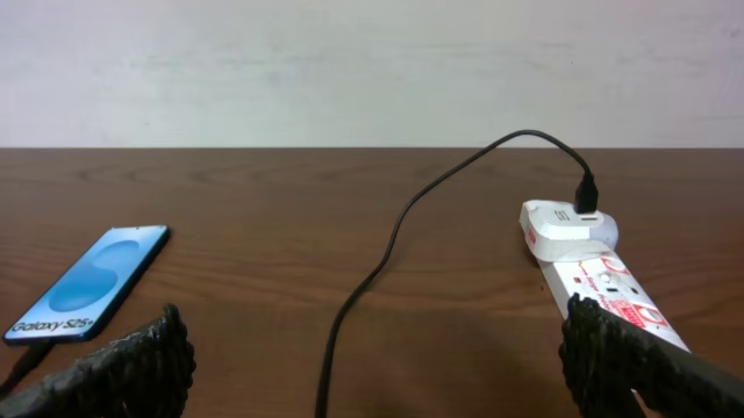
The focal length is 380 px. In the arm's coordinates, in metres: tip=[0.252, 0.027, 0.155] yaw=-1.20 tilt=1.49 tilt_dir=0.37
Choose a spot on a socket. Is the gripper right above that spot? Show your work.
Socket: pixel (605, 279)
Spot straight below the gripper: below the picture
Offset right in the picture ≈ 0.182 m
Offset up in the picture ≈ 0.167 m
Picture right, in the arm's axes = (cos(yaw), sin(yaw)) = (cos(-1.20), sin(-1.20)) = (0.362, -0.932)
Picture up, in the arm's axes = (-sin(yaw), cos(yaw)) = (0.932, 0.362)
Move = offset right × picture right + offset up × picture up = 0.182 × (0.362, -0.932) + 0.167 × (0.932, 0.362) = (0.222, -0.109) m
New position = tip + move = (0.252, 0.027) + (0.222, -0.109) = (0.474, -0.082) m
Length of the move = √(0.222² + (-0.109)²) = 0.247 m
Lined up (within 0.02 m)? 0.247 ≥ 0.02, so no
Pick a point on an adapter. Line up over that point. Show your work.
Adapter: pixel (564, 226)
Spot straight below the gripper: below the picture
Offset right in the picture ≈ 0.158 m
Offset up in the picture ≈ 0.198 m
Picture right, in the arm's axes = (cos(yaw), sin(yaw)) = (cos(-1.20), sin(-1.20)) = (0.362, -0.932)
Picture up, in the arm's axes = (-sin(yaw), cos(yaw)) = (0.932, 0.362)
Move = offset right × picture right + offset up × picture up = 0.158 × (0.362, -0.932) + 0.198 × (0.932, 0.362) = (0.242, -0.076) m
New position = tip + move = (0.252, 0.027) + (0.242, -0.076) = (0.494, -0.049) m
Length of the move = √(0.242² + (-0.076)²) = 0.254 m
Already lined up (within 0.02 m)? 0.254 ≥ 0.02, so no
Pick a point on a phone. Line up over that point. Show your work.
Phone: pixel (87, 285)
Spot straight below the gripper: below the picture
Offset right in the picture ≈ -0.272 m
Offset up in the picture ≈ 0.202 m
Picture right, in the arm's axes = (cos(yaw), sin(yaw)) = (cos(-1.20), sin(-1.20)) = (0.362, -0.932)
Picture up, in the arm's axes = (-sin(yaw), cos(yaw)) = (0.932, 0.362)
Move = offset right × picture right + offset up × picture up = -0.272 × (0.362, -0.932) + 0.202 × (0.932, 0.362) = (0.090, 0.327) m
New position = tip + move = (0.252, 0.027) + (0.090, 0.327) = (0.342, 0.354) m
Length of the move = √(0.090² + 0.327²) = 0.339 m
Already lined up (within 0.02 m)? 0.339 ≥ 0.02, so no
